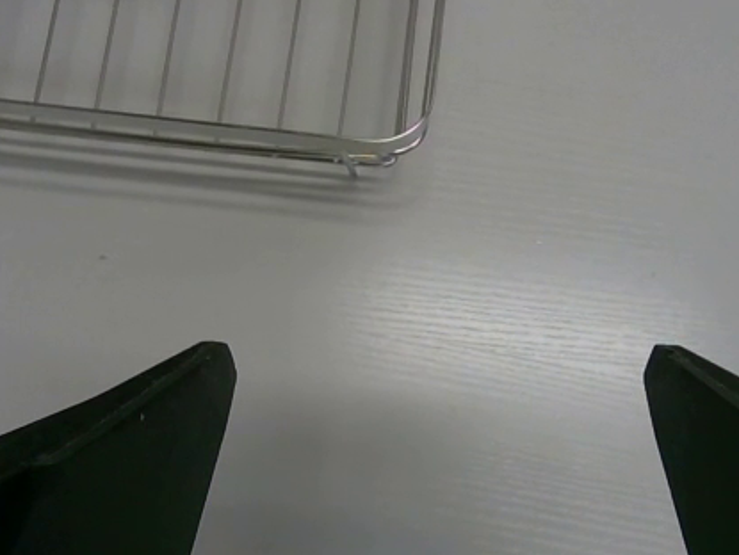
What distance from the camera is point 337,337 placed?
357 mm

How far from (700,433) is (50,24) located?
15.16 inches

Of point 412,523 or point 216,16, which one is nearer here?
point 412,523

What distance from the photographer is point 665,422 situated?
132 mm

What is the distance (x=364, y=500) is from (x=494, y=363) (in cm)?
9.2

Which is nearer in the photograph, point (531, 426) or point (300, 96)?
point (531, 426)

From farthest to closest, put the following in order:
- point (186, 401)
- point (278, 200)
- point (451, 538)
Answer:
point (278, 200)
point (451, 538)
point (186, 401)

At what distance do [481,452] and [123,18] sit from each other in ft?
0.968

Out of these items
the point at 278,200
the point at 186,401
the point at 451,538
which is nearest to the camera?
the point at 186,401

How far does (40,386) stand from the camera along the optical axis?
0.358m

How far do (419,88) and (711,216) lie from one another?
172mm

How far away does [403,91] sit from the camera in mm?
369

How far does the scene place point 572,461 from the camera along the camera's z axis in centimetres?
34.4

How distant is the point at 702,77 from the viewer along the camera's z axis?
36.9 cm

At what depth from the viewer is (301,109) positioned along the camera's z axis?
37.4 cm

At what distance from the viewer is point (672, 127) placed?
366 millimetres

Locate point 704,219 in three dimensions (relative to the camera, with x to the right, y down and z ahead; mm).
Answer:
(180, -31, 358)

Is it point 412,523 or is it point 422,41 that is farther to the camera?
point 422,41

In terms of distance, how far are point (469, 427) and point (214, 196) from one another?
0.175 metres

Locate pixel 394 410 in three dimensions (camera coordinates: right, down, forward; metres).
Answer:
(0.013, 0.066, 0.351)

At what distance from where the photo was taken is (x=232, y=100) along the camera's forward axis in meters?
0.376

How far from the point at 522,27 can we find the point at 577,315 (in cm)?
16.1

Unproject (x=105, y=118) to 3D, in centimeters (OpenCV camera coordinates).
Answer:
(-11.3, -6.9, 31.3)
